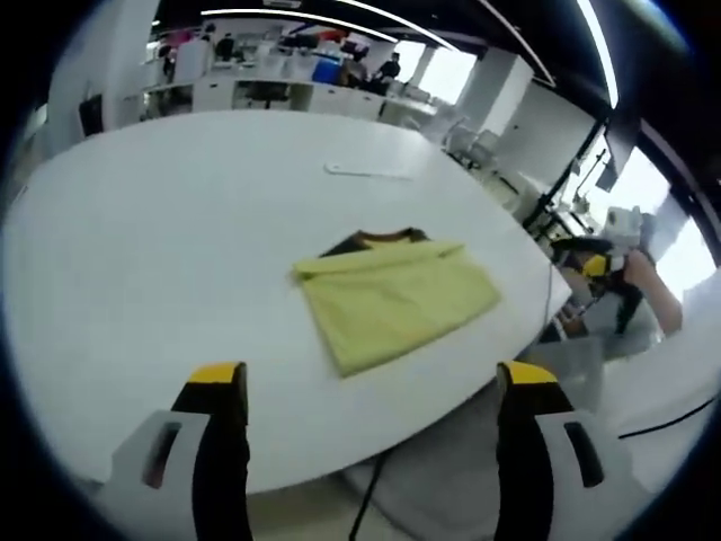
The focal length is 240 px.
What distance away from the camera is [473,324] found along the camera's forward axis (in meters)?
0.394

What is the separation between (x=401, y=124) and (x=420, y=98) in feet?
8.546

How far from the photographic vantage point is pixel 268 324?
0.912 ft

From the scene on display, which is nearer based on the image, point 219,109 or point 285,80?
point 219,109

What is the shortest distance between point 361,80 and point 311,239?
8.357 feet

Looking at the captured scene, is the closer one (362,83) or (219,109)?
(219,109)

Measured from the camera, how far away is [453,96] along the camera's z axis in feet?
16.348

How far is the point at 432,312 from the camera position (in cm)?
37.5

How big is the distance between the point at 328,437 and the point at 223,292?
0.227 metres

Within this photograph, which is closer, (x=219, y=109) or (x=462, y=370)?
(x=462, y=370)

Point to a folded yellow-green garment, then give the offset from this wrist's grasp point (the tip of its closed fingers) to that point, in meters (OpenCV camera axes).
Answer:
[393, 299], offset (0.039, 0.003, 0.245)

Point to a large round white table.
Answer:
(147,248)

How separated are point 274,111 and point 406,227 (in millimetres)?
844

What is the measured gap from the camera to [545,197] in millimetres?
864

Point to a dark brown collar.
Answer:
(377, 238)

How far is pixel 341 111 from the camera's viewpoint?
211.6 cm

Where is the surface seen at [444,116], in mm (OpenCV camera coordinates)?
(846, -1693, 2261)

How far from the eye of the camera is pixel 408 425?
245 mm

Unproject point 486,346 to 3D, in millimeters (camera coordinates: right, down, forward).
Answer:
(202, 142, 367)

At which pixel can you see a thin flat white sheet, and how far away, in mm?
(370, 170), 656 mm

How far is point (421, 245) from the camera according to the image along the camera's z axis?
1.528ft
